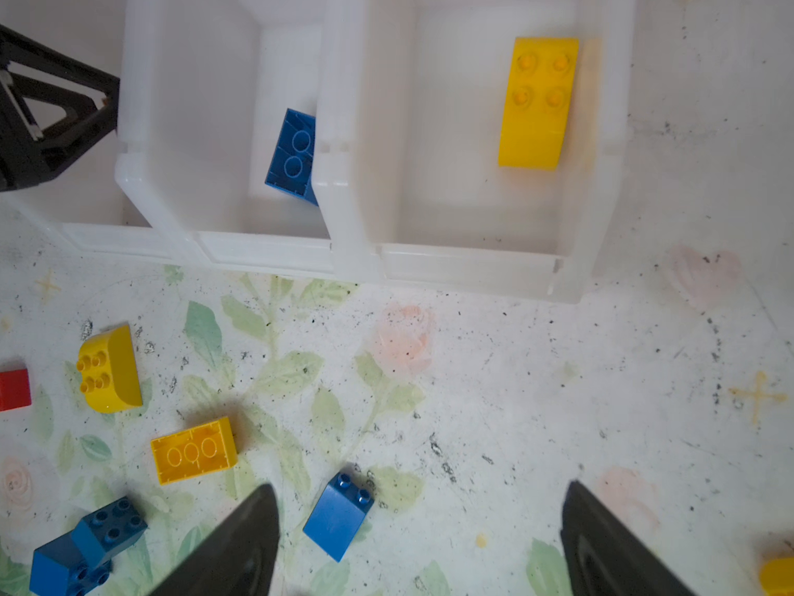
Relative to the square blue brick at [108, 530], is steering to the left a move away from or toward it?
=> toward
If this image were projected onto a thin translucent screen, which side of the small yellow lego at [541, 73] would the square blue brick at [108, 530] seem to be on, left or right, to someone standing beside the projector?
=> left
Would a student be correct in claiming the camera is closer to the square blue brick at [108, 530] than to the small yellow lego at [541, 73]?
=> no
